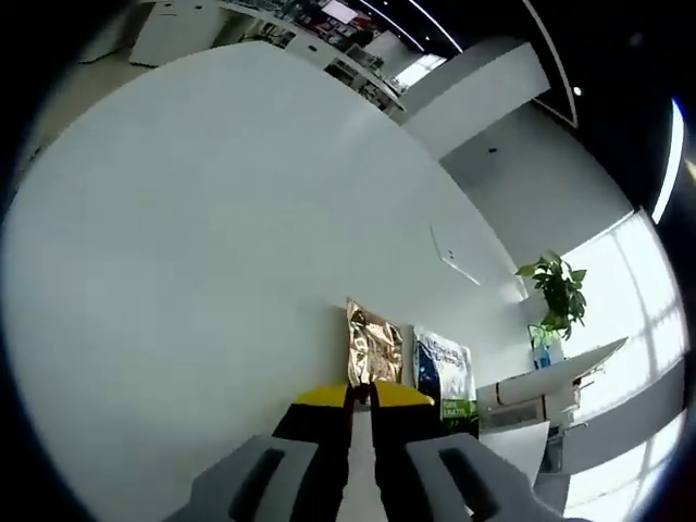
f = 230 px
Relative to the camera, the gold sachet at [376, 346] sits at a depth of 4.9 inches.
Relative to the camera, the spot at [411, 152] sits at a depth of 20.3 inches.
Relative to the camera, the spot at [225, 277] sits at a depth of 3.7 inches.
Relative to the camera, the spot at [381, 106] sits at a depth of 108.2 inches.
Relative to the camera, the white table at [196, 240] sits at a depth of 3.5 inches.
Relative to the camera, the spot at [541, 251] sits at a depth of 73.3 inches.
